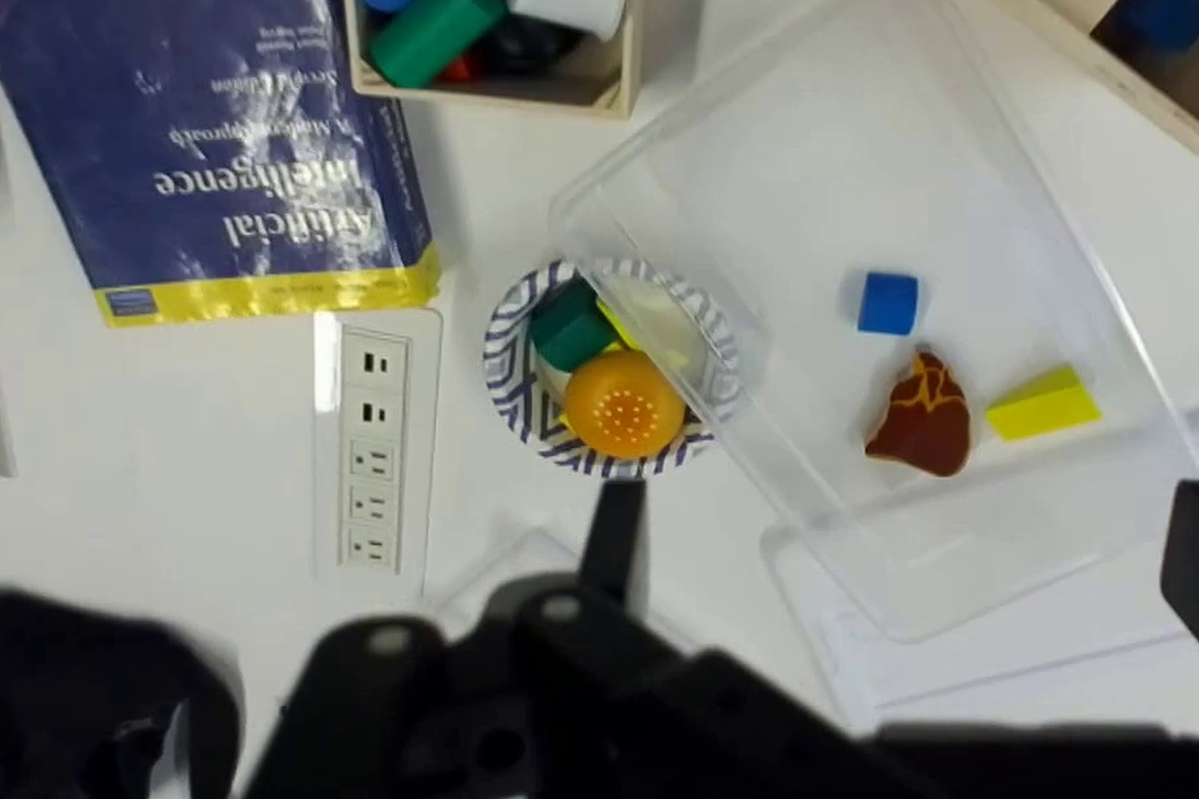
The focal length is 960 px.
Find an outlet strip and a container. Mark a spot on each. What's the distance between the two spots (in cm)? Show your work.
Outlet strip: pixel (376, 345), depth ≈ 59.3 cm
Container: pixel (836, 168), depth ≈ 52.9 cm
Gap in the image plane ≈ 29.2 cm
Depth gap = 59.3 − 52.9 = 6.4 cm
Distance = √(gap in the image plane² + depth gap²) = √(29.2² + 6.4²) = 29.9 cm
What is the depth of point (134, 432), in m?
0.631
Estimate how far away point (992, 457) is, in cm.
63.1
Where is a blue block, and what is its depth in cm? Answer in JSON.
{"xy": [889, 288], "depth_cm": 55.5}
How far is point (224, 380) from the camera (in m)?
0.609
